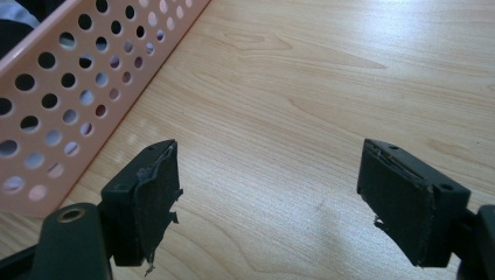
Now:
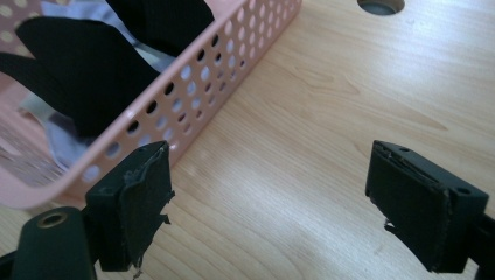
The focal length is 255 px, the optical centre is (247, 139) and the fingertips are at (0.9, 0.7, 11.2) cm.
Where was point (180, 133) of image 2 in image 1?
[91, 115]
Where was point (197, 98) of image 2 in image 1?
[102, 75]
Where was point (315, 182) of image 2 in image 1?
[249, 145]
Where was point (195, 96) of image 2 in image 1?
[97, 72]
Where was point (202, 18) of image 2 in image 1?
out of view
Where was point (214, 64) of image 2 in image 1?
[112, 34]
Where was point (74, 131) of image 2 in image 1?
out of view
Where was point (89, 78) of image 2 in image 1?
out of view
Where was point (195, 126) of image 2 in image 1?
[113, 108]
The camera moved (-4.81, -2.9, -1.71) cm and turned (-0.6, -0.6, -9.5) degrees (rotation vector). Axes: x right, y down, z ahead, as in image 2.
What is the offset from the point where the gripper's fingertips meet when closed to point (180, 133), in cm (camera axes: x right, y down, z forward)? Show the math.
Same point in image 1: (91, 115)
Lens distortion: small
Corrected for the turn = (91, 115) rotated by (0.6, 0.6, 9.5) degrees = (101, 87)
Disparity in x = 101 - 180 = -79 px
Pixels from centre = 101 - 247 = -146 px
Depth = (focal length * move right - pixels from centre * move ahead) / disparity = (255 * (-4.81) - (-146) * (-1.71)) / (-79) = (-1226.55 - 249.66) / (-79) = -1476.21 / (-79) = 18.7 cm
Right of the camera = (x - centre x) * depth / focal length = (180 - 247) * 18.7 / 255 = -4.9 cm
Down from the camera = (y - centre y) * depth / focal length = (133 - 139) * 18.7 / 255 = -0.4 cm
Offset = (right, down, depth) - fingertips = (-4.9, -0.4, 18.7) - (0.9, 0.7, 11.2) = (-5.8, -1.1, 7.5) cm
Between the fingers? no
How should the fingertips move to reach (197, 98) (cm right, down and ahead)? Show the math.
Same point in image 1: (102, 75)
Lens distortion: small
Corrected for the turn = (102, 75) rotated by (0.6, 0.6, 9.5) degrees = (118, 50)
Disparity in x = 118 - 197 = -79 px
Pixels from centre = 118 - 247 = -129 px
Depth = (focal length * move right - pixels from centre * move ahead) / disparity = (255 * (-4.81) - (-129) * (-1.71)) / (-79) = (-1226.55 - 220.59) / (-79) = -1447.14 / (-79) = 18.3 cm
Right of the camera = (x - centre x) * depth / focal length = (197 - 247) * 18.3 / 255 = -3.6 cm
Down from the camera = (y - centre y) * depth / focal length = (98 - 139) * 18.3 / 255 = -2.9 cm
Offset = (right, down, depth) - fingertips = (-3.6, -2.9, 18.3) - (0.9, 0.7, 11.2) = (-4.5, -3.6, 7.1) cm
Between the fingers? no
